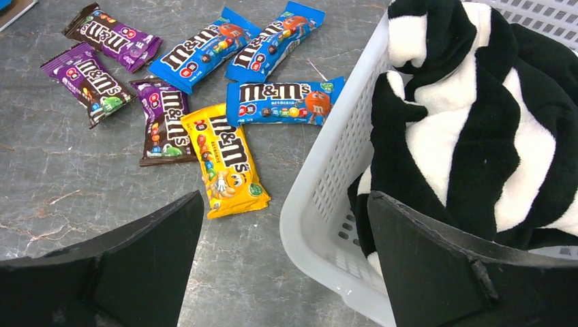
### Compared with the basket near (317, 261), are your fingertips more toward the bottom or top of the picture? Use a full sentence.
The fingertips are nearer the top of the picture than the basket near (317, 261).

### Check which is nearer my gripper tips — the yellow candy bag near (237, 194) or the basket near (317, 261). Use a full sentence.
Between the yellow candy bag and the basket, the end effector is closest to the basket.

